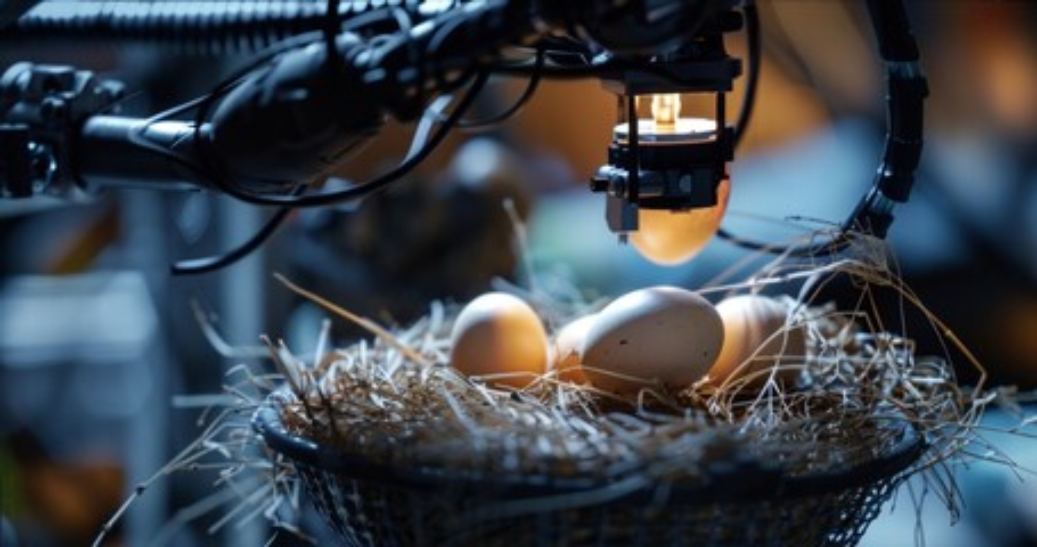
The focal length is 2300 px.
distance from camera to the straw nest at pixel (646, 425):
85.3 cm
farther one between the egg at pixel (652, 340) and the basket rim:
the egg
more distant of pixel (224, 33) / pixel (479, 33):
pixel (224, 33)
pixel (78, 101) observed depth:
99.8 cm
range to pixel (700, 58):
89.2 cm
